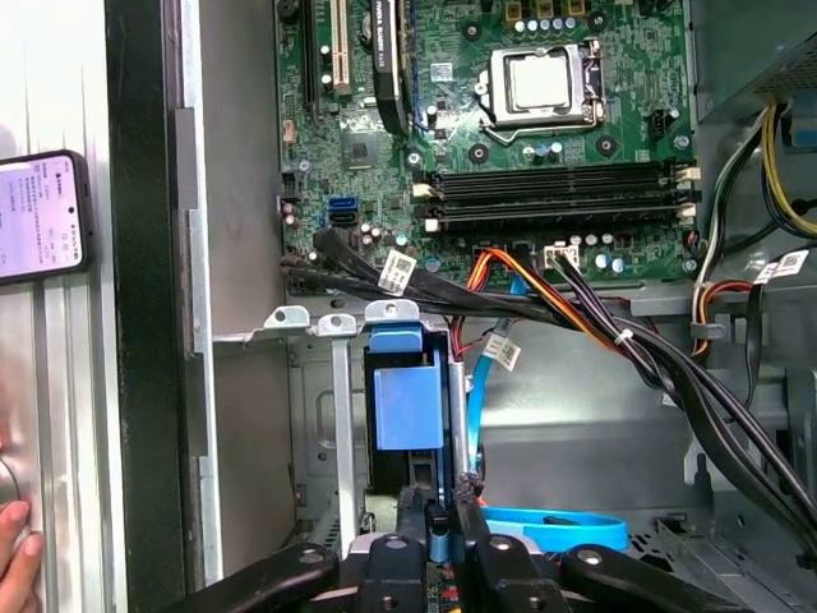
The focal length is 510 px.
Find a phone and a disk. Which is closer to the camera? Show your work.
Phone: pixel (38, 217), depth ≈ 32.6 cm
Disk: pixel (409, 406), depth ≈ 16.2 cm
Depths: 16.2 < 32.6
Closer to the camera: disk
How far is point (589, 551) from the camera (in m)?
0.108
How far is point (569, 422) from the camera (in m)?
0.313
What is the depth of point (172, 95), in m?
0.154
